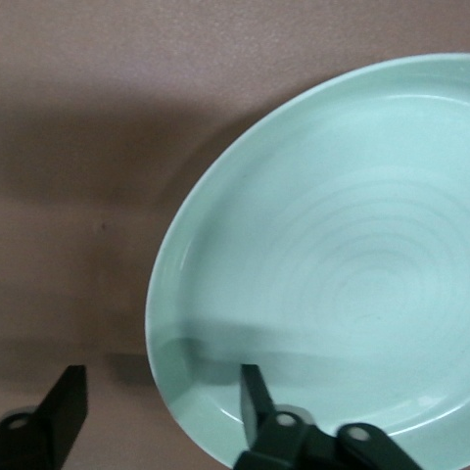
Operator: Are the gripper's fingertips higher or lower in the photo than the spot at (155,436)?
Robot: Higher.
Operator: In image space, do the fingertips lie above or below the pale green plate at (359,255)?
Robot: Below.
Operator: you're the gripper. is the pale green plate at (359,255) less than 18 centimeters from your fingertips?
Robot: Yes.
